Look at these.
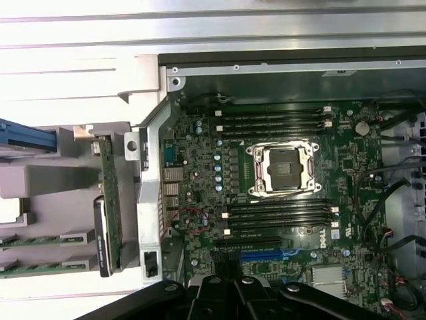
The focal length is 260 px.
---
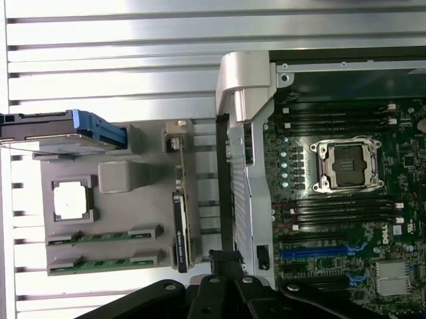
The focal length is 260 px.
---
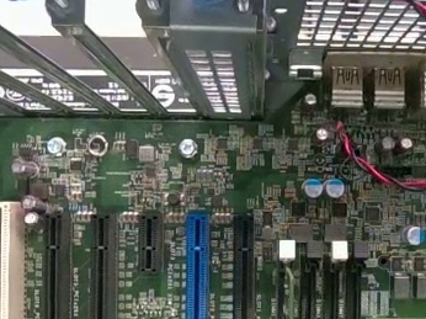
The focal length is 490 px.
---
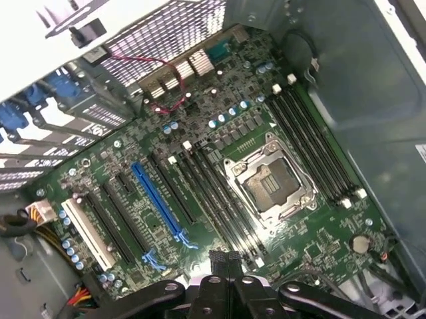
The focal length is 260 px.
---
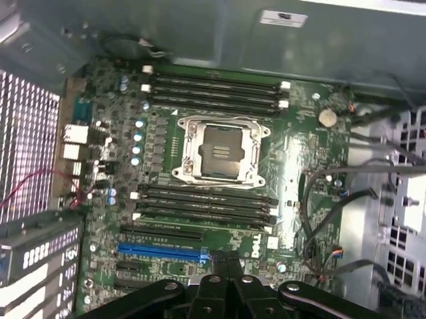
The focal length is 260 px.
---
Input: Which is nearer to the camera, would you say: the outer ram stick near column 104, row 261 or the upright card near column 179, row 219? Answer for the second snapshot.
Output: upright card
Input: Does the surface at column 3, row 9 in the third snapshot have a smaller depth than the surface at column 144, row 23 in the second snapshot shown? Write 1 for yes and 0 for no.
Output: 1
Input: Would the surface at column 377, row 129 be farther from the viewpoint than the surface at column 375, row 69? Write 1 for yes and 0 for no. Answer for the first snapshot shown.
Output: 1
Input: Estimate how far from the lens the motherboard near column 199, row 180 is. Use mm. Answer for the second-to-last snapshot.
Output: 294
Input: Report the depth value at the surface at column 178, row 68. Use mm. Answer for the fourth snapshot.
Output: 268
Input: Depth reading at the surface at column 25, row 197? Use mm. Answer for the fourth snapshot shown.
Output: 287
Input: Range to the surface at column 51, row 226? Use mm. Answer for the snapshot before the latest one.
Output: 289
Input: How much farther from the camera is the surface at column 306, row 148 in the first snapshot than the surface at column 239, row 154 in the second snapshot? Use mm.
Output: 110
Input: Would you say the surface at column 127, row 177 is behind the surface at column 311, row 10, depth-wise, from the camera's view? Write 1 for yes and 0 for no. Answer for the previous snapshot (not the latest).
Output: 1
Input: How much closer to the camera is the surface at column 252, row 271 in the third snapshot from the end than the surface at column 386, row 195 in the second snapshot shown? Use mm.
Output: 151
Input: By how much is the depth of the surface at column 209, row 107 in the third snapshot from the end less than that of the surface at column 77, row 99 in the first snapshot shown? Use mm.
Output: 176
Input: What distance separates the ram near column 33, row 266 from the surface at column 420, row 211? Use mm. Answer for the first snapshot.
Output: 550
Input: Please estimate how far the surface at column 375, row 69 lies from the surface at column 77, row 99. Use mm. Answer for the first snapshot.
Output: 370
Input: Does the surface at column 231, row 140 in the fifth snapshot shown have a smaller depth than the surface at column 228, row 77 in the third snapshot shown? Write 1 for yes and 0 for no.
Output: 0
